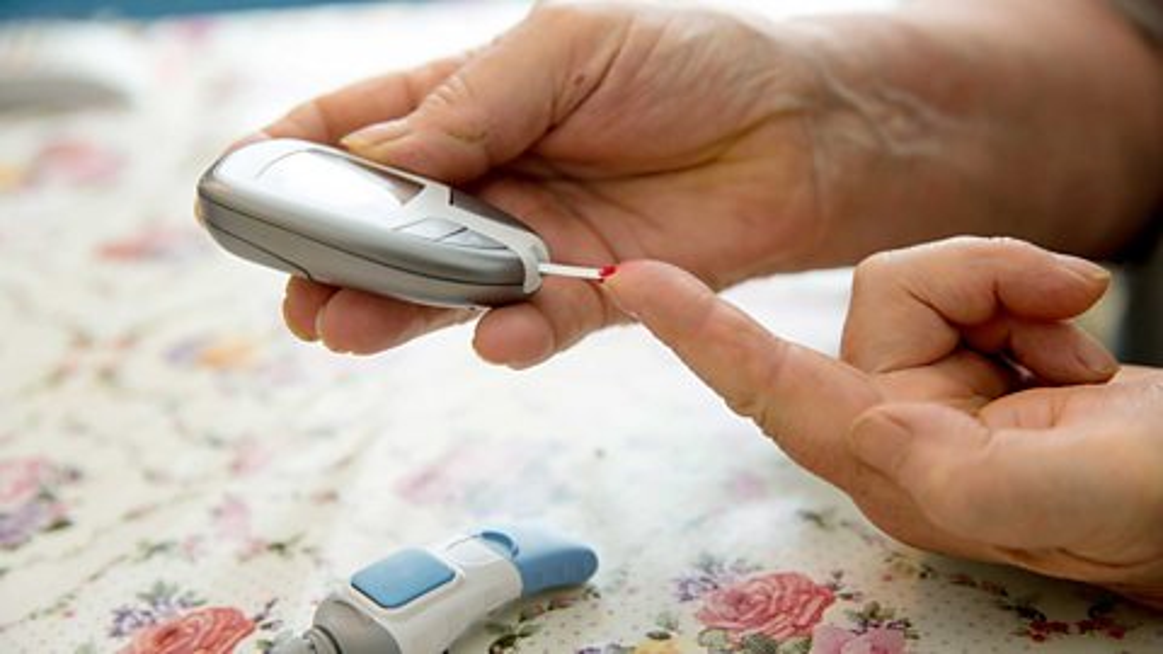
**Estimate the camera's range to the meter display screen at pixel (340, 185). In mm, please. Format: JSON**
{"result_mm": 545}

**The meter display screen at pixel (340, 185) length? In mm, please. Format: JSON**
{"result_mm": 38}

